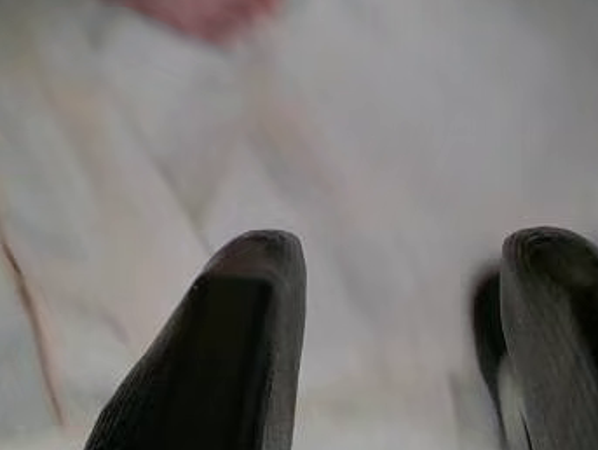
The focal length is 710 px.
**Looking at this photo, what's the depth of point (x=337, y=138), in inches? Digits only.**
27.2

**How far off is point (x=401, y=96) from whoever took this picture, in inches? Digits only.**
26.7

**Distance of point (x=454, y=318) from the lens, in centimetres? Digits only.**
63.6

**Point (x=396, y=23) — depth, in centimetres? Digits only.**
69.0

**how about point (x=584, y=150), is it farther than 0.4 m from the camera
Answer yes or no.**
yes

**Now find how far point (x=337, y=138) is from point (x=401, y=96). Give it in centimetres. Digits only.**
7.5

